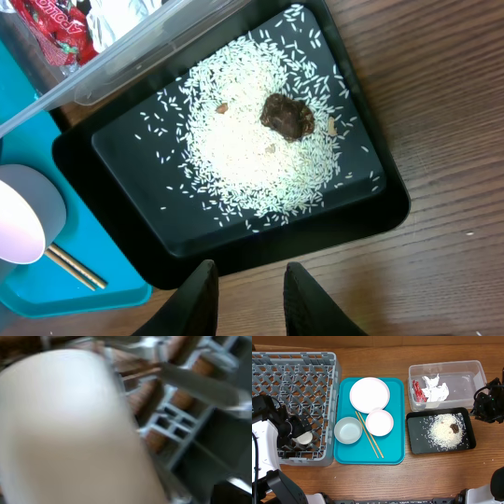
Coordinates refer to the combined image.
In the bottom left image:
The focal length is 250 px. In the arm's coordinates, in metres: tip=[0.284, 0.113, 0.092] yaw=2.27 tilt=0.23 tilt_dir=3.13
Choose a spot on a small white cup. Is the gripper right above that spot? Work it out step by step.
Small white cup: at (67, 447)
Where the gripper would land: (88, 490)
Gap right in the picture ~ -0.007 m
Gap up in the picture ~ 0.016 m
Picture right, in the arm's axes = (cos(yaw), sin(yaw)) = (cos(2.27), sin(2.27)) = (-0.644, 0.765)
Picture up, in the arm's axes = (-sin(yaw), cos(yaw)) = (-0.765, -0.644)
Move = gap right * picture right + gap up * picture up = -0.007 * (-0.644, 0.765) + 0.016 * (-0.765, -0.644) = (-0.008, -0.016) m
Target = tip + move = (0.284, 0.113) + (-0.008, -0.016) = (0.276, 0.097) m
Length of the move = sqrt((-0.008)**2 + (-0.016)**2) = 0.018 m
Lined up (within 0.02 m)? 0.018 < 0.02, so yes
